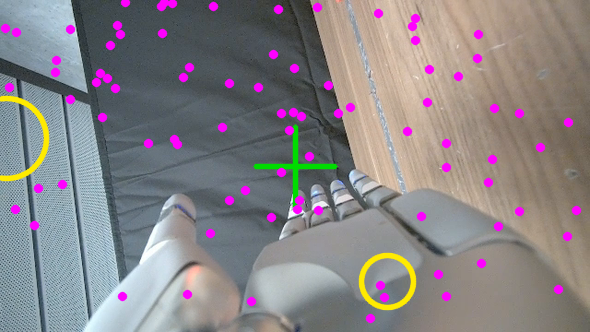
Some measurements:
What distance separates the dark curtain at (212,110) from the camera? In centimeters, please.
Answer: 67.8 centimeters
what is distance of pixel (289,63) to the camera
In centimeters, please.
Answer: 63.4 centimeters
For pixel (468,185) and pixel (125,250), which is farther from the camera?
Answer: Pixel (125,250)
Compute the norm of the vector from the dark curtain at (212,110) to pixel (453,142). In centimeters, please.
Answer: 66.5 centimeters
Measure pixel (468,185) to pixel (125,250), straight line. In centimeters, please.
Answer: 95.7 centimeters
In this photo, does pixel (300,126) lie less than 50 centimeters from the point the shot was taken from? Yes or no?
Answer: No
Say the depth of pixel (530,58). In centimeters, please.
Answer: 9.9 centimeters
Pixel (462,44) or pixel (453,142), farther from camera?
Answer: Pixel (453,142)
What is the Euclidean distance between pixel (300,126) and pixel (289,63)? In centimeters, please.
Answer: 18.6 centimeters
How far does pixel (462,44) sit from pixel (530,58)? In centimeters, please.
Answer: 4.4 centimeters
